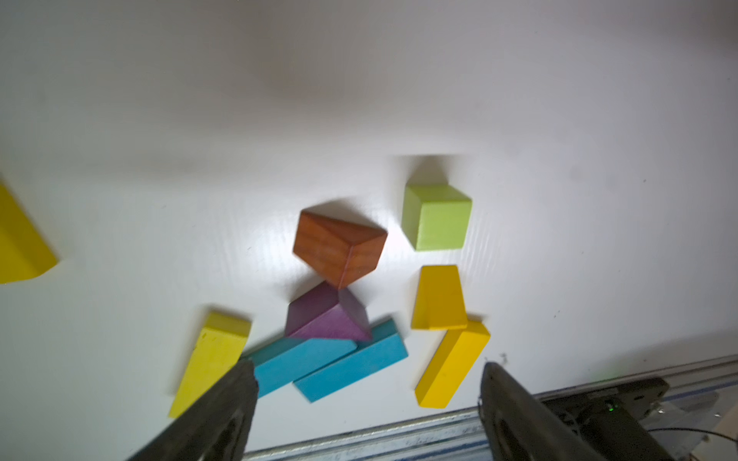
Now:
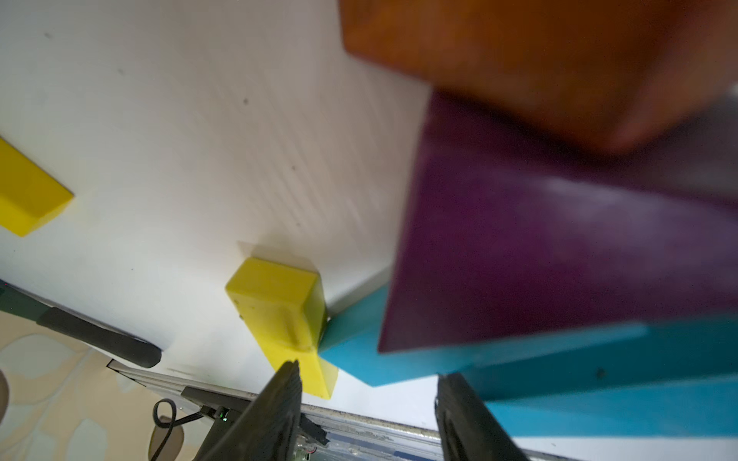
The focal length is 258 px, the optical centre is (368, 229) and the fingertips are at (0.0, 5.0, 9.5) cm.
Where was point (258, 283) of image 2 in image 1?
[222, 325]
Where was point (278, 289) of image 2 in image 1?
[233, 329]
